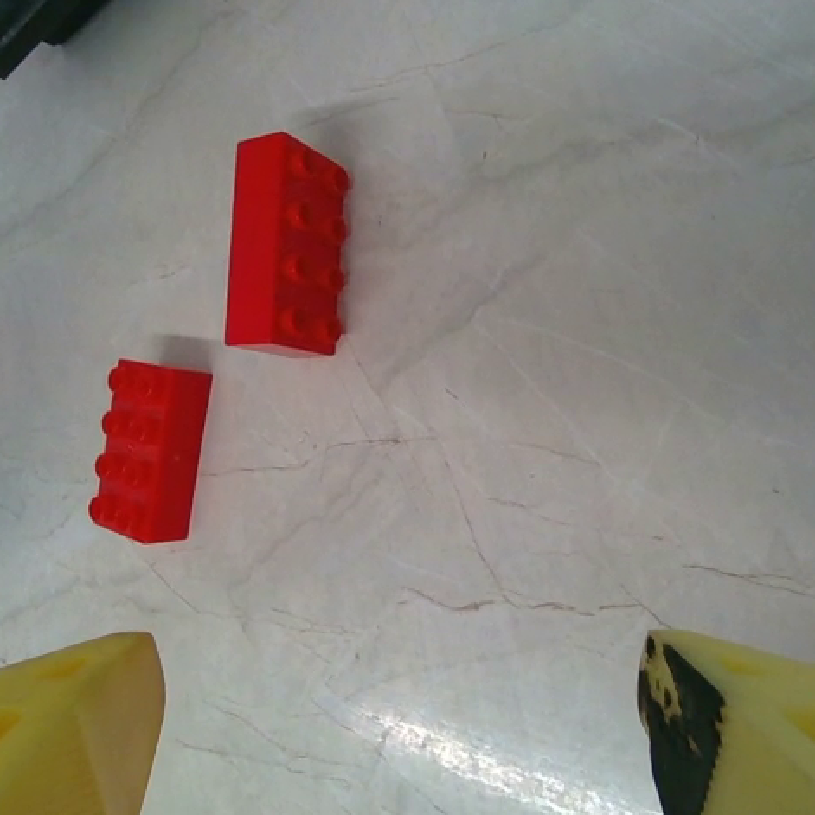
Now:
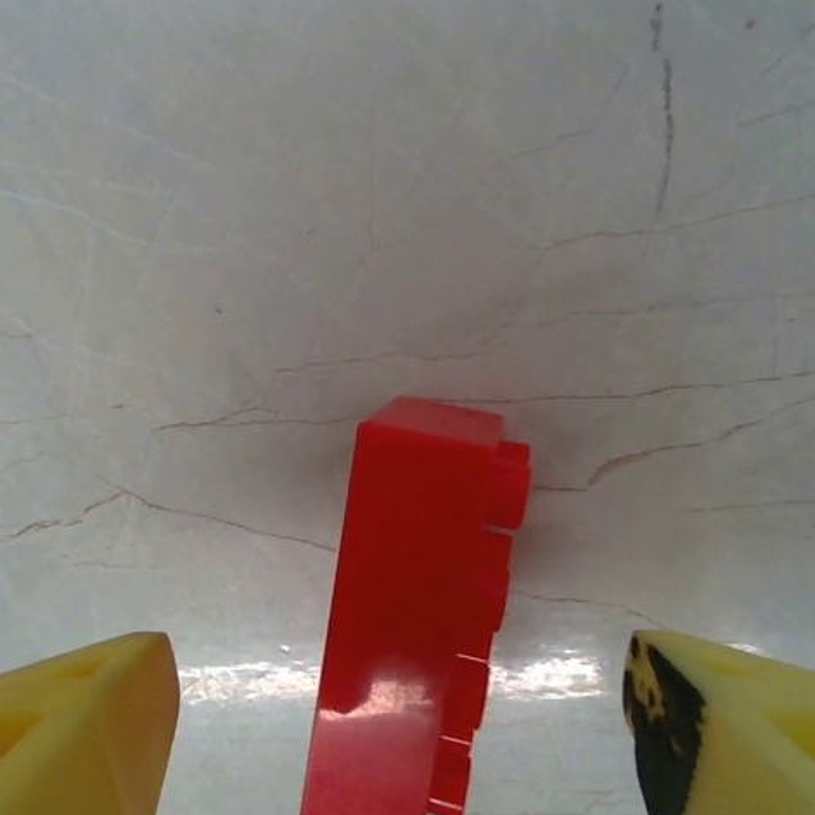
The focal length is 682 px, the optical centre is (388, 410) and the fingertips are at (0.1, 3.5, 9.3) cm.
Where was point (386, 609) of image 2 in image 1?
out of view
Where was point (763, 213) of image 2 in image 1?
out of view
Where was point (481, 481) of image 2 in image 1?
out of view
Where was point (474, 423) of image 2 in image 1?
out of view
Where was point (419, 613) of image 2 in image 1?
out of view
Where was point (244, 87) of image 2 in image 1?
out of view
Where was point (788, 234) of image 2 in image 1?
out of view
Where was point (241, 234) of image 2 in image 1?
out of view
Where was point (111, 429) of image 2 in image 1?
[644, 553]
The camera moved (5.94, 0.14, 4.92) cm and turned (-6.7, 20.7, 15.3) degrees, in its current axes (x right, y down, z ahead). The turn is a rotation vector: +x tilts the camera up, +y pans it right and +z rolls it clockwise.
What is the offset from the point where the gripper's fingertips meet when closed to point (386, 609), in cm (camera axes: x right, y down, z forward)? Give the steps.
In image 1: out of view, so can't triangulate
Depth ≈ 9.5 cm
Right of the camera = (x - centre x) × depth / focal length = (386 - 388) × 9.5 / 682 = 0.0 cm
Down from the camera = (y - centre y) × depth / focal length = (609 - 410) × 9.5 / 682 = 2.8 cm
From the fingertips = (right, down, depth) - fingertips = (0.0, 2.8, 9.5) - (0.1, 3.5, 9.3) = (-0.1, -0.7, 0.2) cm
Is that point where the fingertips would close? maybe
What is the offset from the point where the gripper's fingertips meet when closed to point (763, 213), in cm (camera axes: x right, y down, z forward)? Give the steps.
In image 1: out of view, so can't triangulate
Depth ≈ 10.7 cm
Right of the camera = (x - centre x) × depth / focal length = (763 - 388) × 10.7 / 682 = 5.9 cm
Down from the camera = (y - centre y) × depth / focal length = (213 - 410) × 10.7 / 682 = -3.1 cm
From the fingertips = (right, down, depth) - fingertips = (5.9, -3.1, 10.7) - (0.1, 3.5, 9.3) = (5.8, -6.6, 1.4) cm
Is that point where the fingertips would close? no
